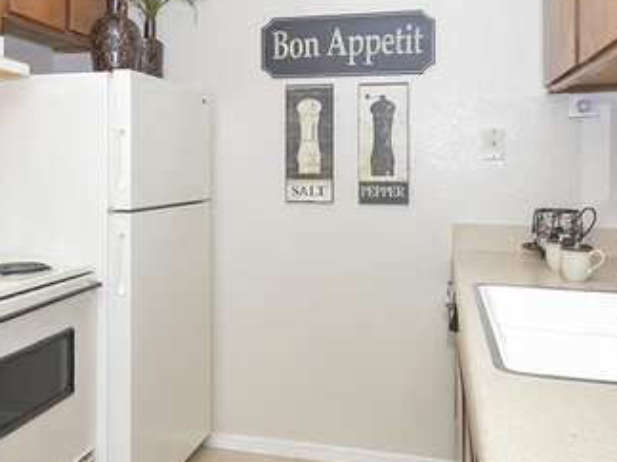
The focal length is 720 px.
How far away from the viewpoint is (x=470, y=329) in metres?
1.49

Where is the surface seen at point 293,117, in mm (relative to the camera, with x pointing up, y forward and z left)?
(482, 3105, 72)

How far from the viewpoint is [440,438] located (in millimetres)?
3048

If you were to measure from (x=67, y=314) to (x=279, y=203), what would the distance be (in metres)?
1.24

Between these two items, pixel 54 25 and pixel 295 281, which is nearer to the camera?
pixel 54 25

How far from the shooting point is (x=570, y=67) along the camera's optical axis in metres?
2.36

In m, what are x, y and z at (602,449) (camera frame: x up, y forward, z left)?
(-0.25, 0.87, -0.33)

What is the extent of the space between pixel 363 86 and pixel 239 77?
1.75 ft

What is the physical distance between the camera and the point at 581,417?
0.98 metres

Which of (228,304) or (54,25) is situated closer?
(54,25)

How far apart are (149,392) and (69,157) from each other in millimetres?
852

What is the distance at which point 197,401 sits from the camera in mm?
2922

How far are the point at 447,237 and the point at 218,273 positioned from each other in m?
0.98

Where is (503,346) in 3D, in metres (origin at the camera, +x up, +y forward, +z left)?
(-0.21, 1.38, -0.35)

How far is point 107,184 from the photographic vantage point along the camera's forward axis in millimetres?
2272

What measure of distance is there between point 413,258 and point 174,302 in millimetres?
1016

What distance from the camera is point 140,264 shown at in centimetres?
238

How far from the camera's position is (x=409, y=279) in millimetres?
3059

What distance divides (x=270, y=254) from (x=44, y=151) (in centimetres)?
115

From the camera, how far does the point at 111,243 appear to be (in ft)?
7.53
